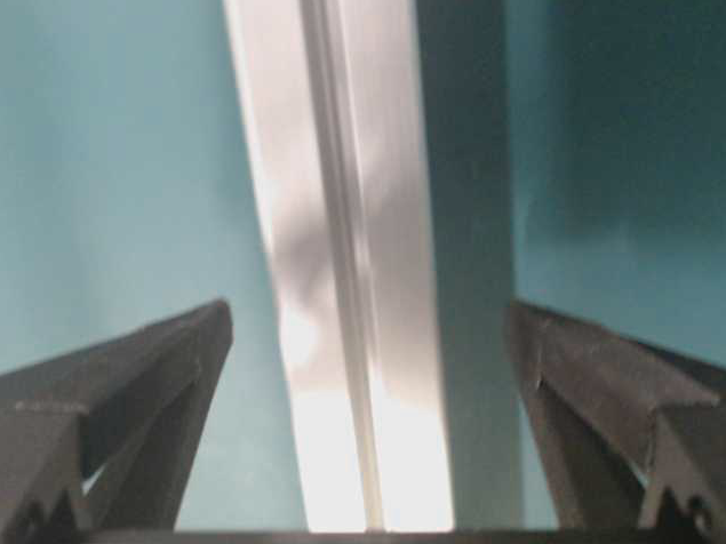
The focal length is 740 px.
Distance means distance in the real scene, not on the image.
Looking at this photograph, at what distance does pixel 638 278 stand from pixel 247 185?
10.2 centimetres

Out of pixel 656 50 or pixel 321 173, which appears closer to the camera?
pixel 321 173

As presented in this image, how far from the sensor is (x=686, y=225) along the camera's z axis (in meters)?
0.186

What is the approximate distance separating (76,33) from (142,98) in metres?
0.021

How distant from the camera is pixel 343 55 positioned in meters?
0.131

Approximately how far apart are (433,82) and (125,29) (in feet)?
0.242

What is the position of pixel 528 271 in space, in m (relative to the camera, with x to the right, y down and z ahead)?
(0.043, 0.000, 0.192)

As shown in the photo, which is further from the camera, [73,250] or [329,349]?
[73,250]

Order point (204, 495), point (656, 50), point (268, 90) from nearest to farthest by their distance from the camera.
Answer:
point (268, 90), point (656, 50), point (204, 495)

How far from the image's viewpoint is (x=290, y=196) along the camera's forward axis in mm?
137

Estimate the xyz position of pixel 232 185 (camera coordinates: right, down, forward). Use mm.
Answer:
(-33, -22, 187)

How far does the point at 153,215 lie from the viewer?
190 mm

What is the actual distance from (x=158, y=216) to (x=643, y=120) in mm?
122

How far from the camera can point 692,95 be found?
17.5 cm

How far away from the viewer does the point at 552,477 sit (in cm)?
12.7

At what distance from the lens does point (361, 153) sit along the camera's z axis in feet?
0.447

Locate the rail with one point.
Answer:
(340,284)

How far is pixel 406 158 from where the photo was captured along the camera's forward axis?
13.6 centimetres
